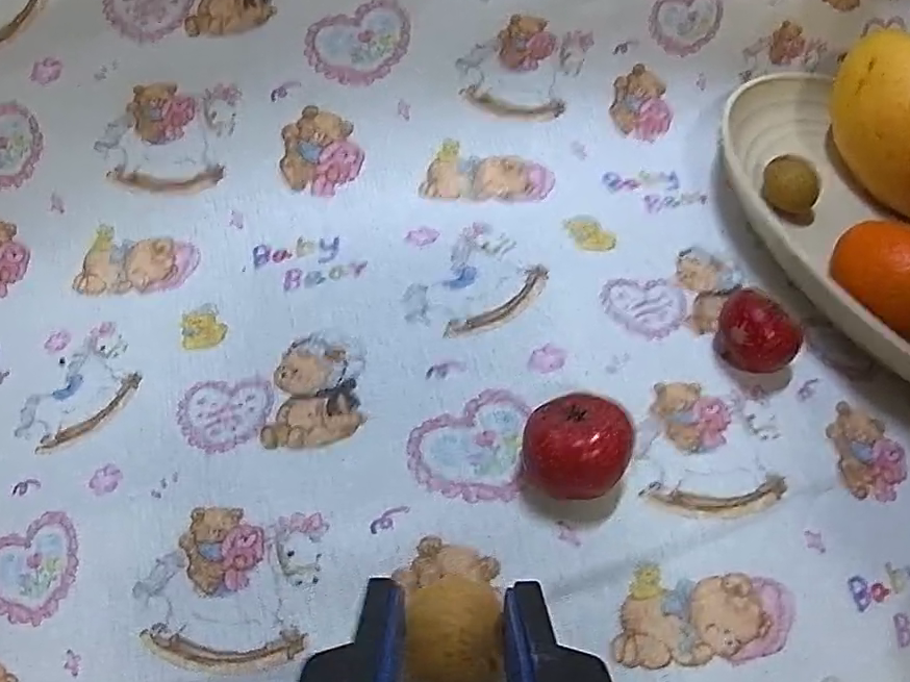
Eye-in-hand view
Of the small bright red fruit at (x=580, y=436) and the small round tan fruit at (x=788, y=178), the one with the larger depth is the small round tan fruit.
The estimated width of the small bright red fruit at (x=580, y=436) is 2.6 cm.
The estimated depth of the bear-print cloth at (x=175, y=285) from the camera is 20.0 cm.
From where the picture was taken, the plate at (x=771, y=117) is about 22.5 cm away.
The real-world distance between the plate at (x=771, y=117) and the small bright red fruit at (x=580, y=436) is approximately 19.3 cm.
